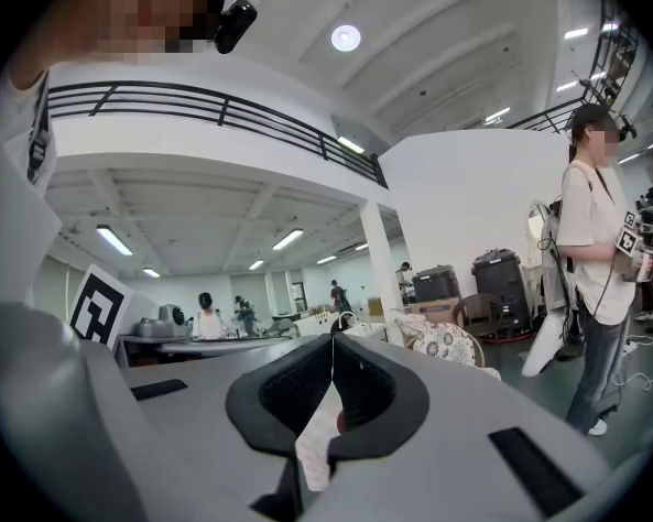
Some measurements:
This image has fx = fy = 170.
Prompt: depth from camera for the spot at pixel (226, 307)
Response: about 4.951 metres

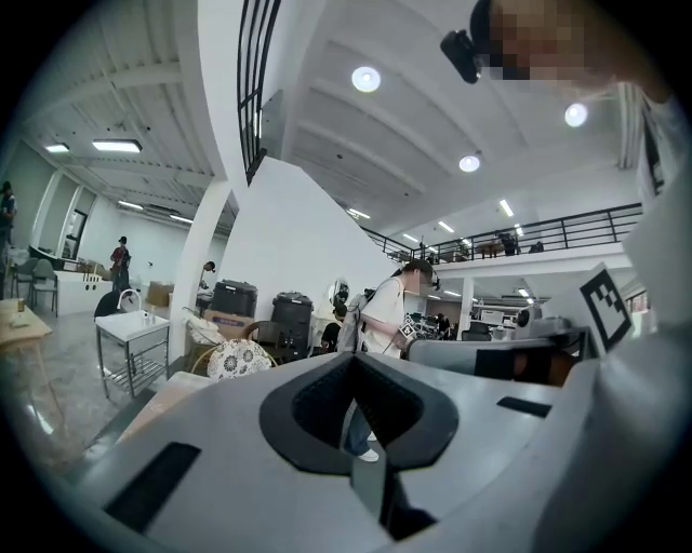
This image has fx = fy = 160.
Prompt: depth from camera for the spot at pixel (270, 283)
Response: about 2.613 metres

